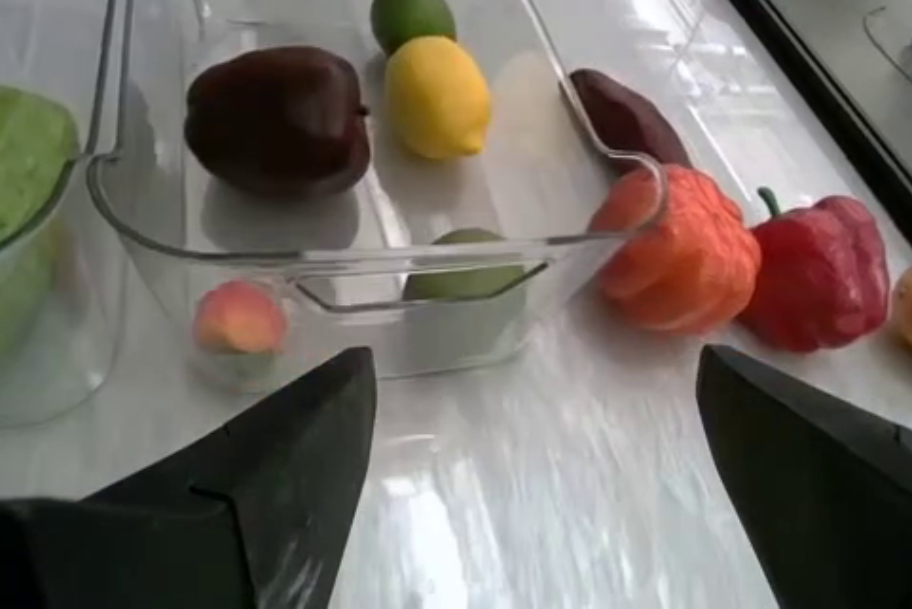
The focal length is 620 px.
Is the red pepper near 820,304's center x pixel coordinate greater than the yellow fruit near 437,86's?
Options: no | yes

yes

Which way would a fan aimed from the yellow fruit near 437,86 at the red pepper near 820,304 push the air, right or left as seen by the camera?
Options: right | left

right

A curtain is lowered over the photo from its top edge. Which of the red pepper near 820,304 or the yellow fruit near 437,86 gets covered first?
Options: the yellow fruit | the red pepper

the yellow fruit

